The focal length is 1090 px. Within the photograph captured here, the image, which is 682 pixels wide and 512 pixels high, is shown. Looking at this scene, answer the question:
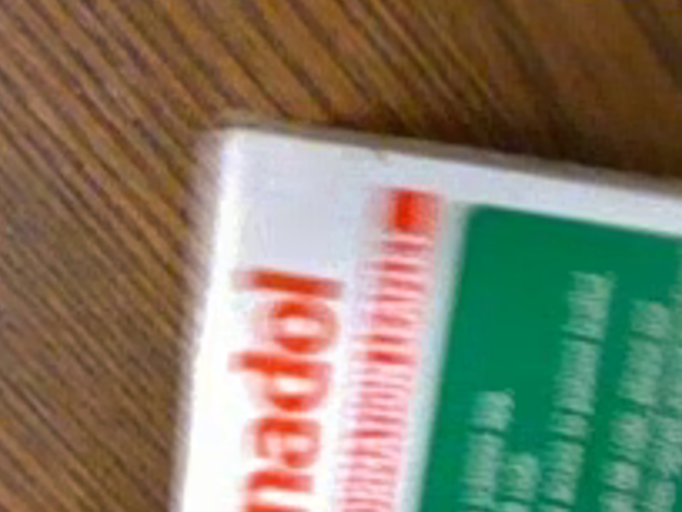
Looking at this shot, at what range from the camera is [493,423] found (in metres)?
0.07

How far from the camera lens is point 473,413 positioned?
0.07 meters

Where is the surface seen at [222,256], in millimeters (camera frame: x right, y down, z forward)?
(-7, 0, 68)

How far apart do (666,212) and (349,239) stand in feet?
0.06

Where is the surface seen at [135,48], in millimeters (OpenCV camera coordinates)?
(-16, -16, 93)

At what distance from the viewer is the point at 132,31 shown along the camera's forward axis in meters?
0.09

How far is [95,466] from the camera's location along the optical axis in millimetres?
96

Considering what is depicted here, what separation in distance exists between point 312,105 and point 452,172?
2.8 centimetres

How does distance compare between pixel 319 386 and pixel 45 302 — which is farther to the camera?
pixel 45 302

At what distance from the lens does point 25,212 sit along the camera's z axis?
0.09m

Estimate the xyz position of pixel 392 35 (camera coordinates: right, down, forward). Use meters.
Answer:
(0.005, -0.018, 0.091)

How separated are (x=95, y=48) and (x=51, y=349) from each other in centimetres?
2.5

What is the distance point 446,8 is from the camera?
0.09 m

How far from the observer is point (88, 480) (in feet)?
0.31

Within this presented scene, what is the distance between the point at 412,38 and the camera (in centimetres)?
9.1

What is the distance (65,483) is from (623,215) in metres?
0.06

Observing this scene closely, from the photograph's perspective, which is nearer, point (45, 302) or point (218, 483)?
point (218, 483)

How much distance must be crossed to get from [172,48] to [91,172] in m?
0.01

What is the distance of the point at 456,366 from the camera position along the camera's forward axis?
0.219 feet
